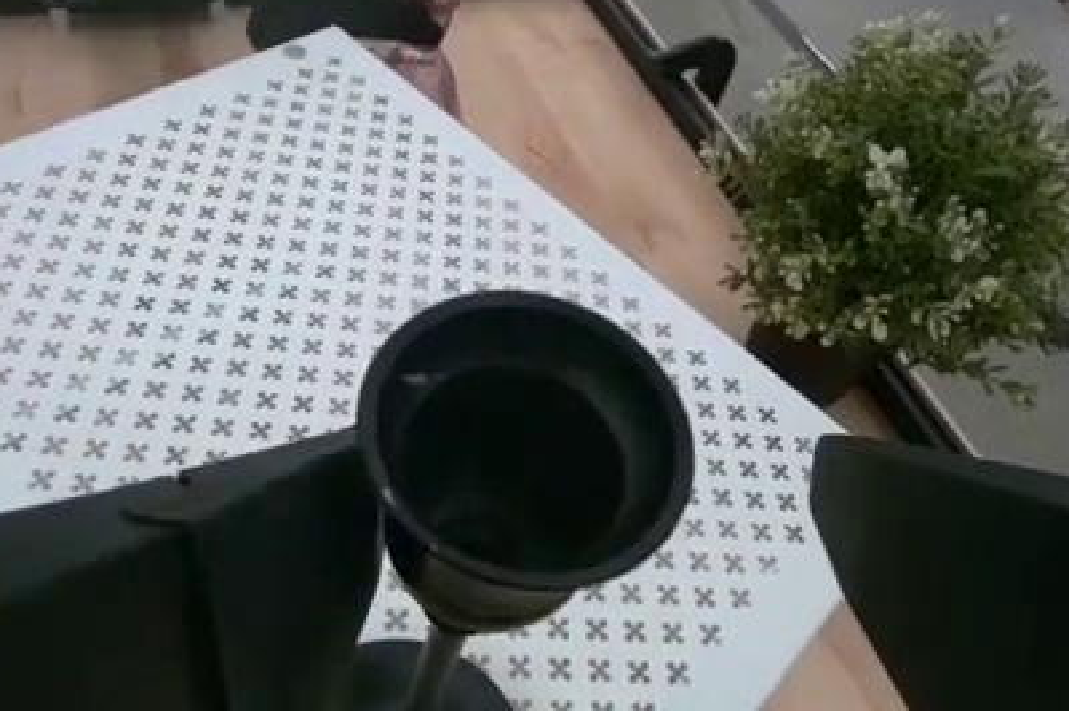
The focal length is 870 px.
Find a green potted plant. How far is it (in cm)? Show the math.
Location: (926, 193)
Opposite edges: (913, 17), (917, 362)
Span in the image = sqrt((917 - 913)**2 + (362 - 17)**2) = 345 px
Physical span ~ 16.2 cm
Distance from the camera = focal length * physical span / span in the image = 870 * 16.2 / 345 = 40.9 cm
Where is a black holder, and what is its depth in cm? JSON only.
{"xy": [519, 410], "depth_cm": 9.9}
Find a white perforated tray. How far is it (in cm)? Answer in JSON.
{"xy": [116, 298], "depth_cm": 28.8}
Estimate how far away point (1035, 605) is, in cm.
7.0
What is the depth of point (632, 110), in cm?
67.0
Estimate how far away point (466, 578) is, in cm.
7.5
